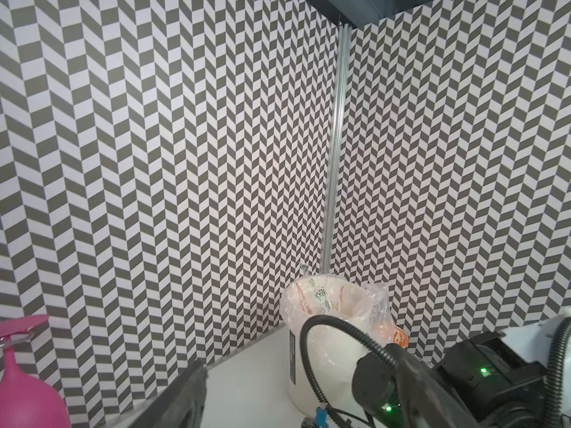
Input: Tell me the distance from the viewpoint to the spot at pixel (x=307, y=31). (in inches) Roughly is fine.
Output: 28 in
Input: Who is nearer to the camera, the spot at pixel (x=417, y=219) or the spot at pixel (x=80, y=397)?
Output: the spot at pixel (x=80, y=397)
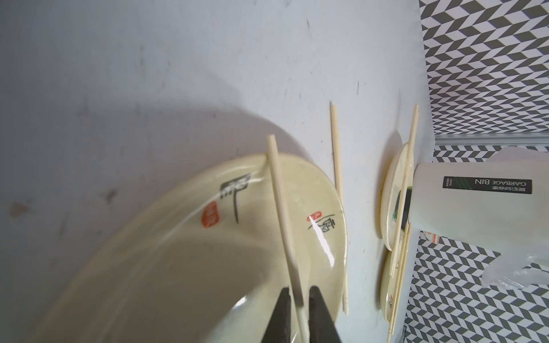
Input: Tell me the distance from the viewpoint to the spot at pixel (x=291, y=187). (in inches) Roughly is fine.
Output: 4 in
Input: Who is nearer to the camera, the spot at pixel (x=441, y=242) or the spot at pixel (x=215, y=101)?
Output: the spot at pixel (x=215, y=101)
